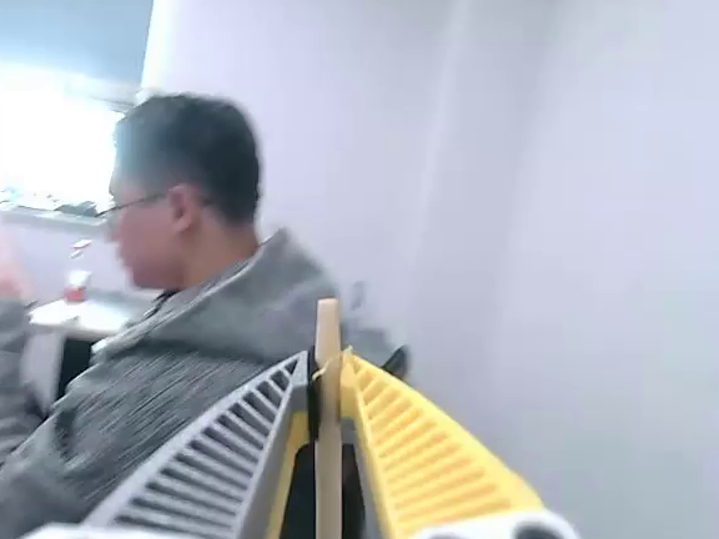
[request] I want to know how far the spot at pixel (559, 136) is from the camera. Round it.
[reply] 152 centimetres
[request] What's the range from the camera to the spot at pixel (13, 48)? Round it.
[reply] 201 centimetres
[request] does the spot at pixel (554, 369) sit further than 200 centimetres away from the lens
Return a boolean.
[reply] False
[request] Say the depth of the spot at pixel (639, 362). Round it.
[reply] 113 centimetres
